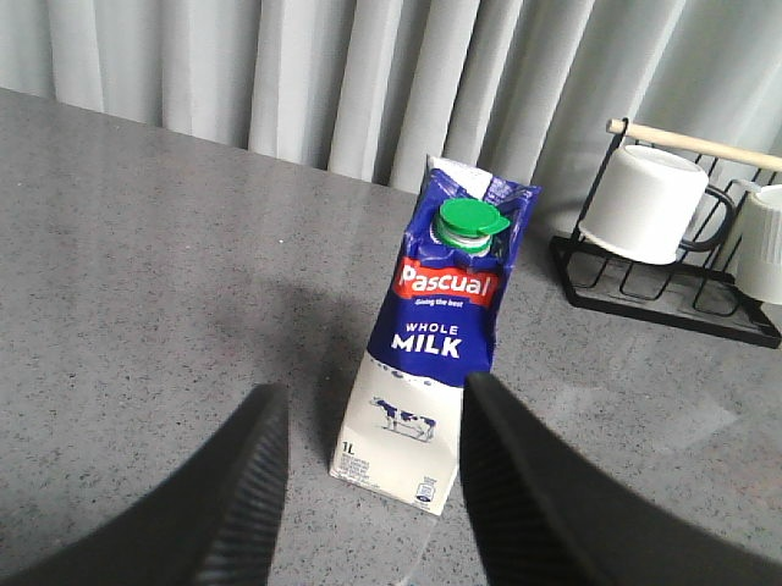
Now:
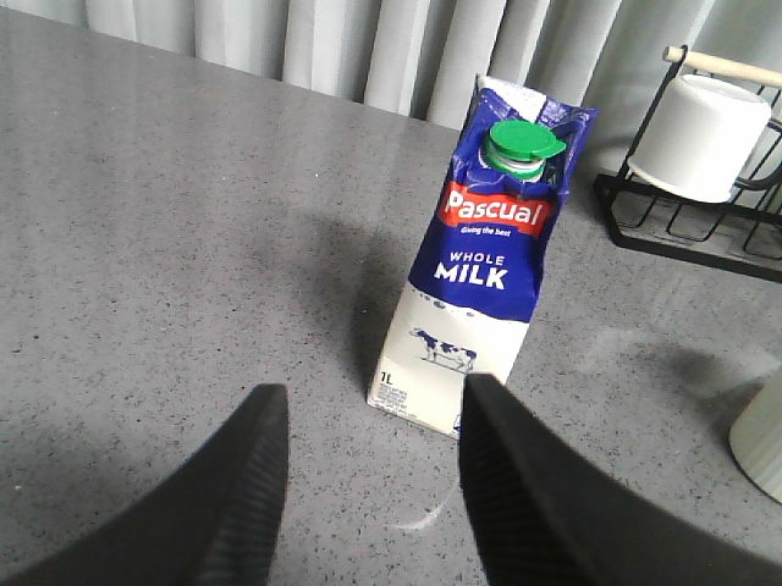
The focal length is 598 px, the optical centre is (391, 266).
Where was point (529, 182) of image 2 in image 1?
[477, 256]
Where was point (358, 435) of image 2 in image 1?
[320, 508]
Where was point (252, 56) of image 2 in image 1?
[218, 126]
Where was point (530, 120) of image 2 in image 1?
[478, 197]
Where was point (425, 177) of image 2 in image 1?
[388, 242]
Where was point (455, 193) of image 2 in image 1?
[408, 267]
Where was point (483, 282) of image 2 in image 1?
[438, 351]
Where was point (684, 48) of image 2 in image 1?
[625, 121]
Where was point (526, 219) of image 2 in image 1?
[476, 290]
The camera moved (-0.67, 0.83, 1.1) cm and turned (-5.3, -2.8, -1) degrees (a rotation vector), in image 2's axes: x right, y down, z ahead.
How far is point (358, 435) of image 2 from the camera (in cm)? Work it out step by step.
Match in image 1: (320, 508)
Lens distortion: small
Without the rotation = (320, 508) rotated by (5.3, 2.8, 1) degrees = (348, 444)
Parallax in x = 348 - 358 = -10 px
Pixels from centre = 348 - 391 = -43 px
Depth = (focal length × move right - pixels from centre × move ahead) / parallax = (598 × (-0.67) - (-43) × 1.1) / (-10) = (-400.66 - (-47.3)) / (-10) = -353.36 / (-10) = 35.3 cm
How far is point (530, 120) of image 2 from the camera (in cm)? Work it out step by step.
Match in image 1: (478, 197)
Lens distortion: small
Without the rotation = (478, 197) rotated by (5.3, 2.8, 1) degrees = (511, 141)
Parallax in y = 141 - 120 = 21 px
Pixels from centre = 141 - 266 = -125 px
Depth = (focal length × move down - pixels from centre × move ahead) / parallax = (598 × 0.83 - (-125) × 1.1) / 21 = (496.34 - (-137.5)) / 21 = 633.84 / 21 = 30.2 cm
